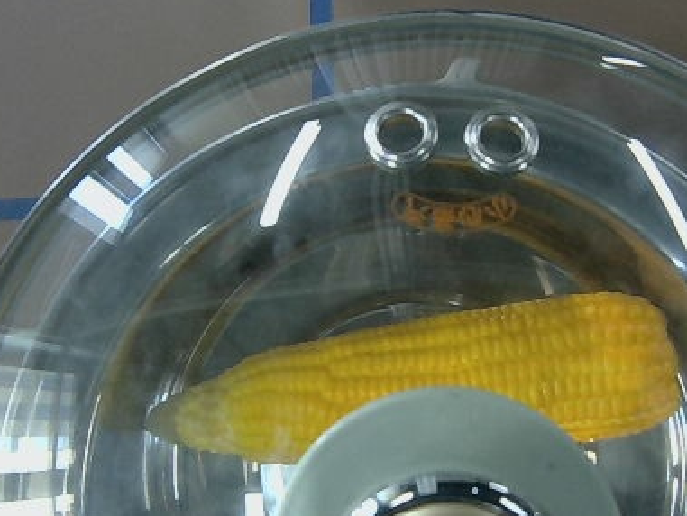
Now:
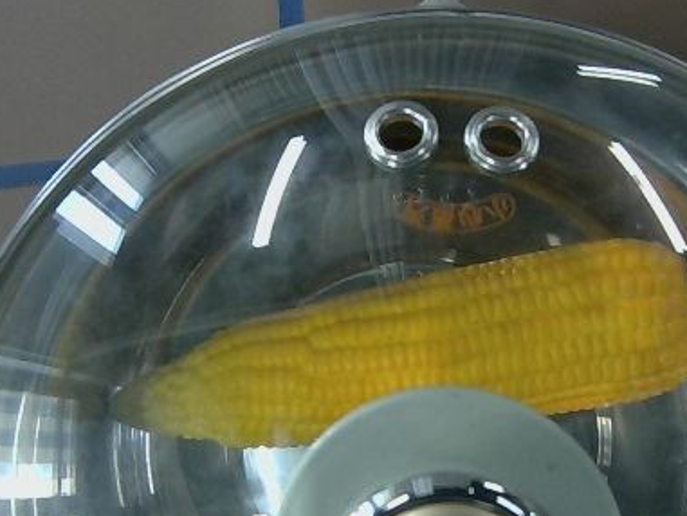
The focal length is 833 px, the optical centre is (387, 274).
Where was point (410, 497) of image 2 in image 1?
[413, 495]
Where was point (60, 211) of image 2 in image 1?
moved
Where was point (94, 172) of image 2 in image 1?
moved
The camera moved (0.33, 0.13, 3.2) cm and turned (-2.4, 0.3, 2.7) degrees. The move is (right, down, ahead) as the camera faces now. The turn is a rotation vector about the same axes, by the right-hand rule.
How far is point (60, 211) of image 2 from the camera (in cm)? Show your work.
Match in image 1: it moved, so can't triangulate
Depth by eye ≈ 21.2 cm
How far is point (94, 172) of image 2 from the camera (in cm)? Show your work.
Match in image 1: it moved, so can't triangulate
Depth by eye ≈ 21.2 cm
